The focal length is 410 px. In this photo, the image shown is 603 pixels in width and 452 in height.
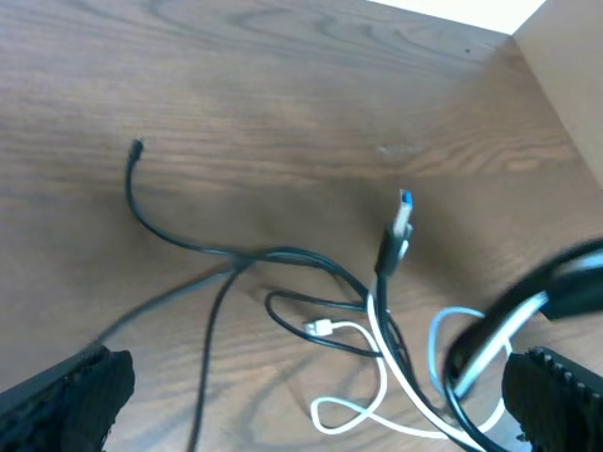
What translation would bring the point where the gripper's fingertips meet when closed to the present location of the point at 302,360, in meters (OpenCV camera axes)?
(-0.003, 0.091, 0.282)

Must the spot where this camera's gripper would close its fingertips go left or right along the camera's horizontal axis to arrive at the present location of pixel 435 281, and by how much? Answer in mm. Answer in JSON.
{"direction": "right", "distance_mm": 158}

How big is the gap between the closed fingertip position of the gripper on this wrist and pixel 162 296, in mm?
284

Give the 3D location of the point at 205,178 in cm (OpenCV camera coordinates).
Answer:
(-9.6, -4.7, 41.5)

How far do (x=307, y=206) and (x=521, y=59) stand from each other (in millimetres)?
731

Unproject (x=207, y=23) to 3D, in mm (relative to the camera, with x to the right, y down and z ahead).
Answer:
(-116, -252, 510)

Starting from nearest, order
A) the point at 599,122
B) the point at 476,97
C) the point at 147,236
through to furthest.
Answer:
1. the point at 147,236
2. the point at 476,97
3. the point at 599,122

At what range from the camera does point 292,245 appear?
42.5 cm

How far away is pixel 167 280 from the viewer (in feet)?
1.172

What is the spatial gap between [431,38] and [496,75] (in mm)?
165

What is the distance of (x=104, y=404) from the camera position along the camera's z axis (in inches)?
3.45

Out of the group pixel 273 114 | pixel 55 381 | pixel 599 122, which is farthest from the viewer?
pixel 599 122

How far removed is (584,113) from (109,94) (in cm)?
85.7

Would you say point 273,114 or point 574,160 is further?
point 574,160

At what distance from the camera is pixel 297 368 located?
37.2cm

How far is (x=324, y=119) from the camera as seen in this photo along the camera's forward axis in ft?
1.723

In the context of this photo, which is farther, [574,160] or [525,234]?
[574,160]

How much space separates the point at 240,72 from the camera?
19.60 inches

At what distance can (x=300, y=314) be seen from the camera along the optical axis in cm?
39.6

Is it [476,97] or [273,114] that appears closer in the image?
[273,114]

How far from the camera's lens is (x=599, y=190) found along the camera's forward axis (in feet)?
2.554

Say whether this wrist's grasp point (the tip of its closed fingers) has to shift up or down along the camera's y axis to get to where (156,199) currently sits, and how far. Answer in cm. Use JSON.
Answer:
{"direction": "up", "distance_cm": 5.9}

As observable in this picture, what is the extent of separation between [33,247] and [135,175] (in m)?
0.104

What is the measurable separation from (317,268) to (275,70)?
0.878 ft

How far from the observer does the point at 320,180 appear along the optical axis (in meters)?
0.479

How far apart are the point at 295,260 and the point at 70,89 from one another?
270mm

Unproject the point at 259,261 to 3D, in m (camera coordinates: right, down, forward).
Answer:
(-0.041, 0.035, 0.402)
